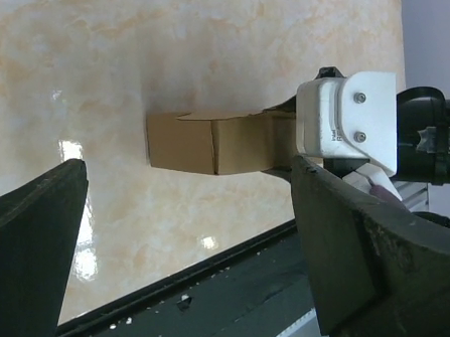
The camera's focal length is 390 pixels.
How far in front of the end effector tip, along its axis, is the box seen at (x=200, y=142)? 107 mm
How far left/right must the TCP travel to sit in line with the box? 11 mm right
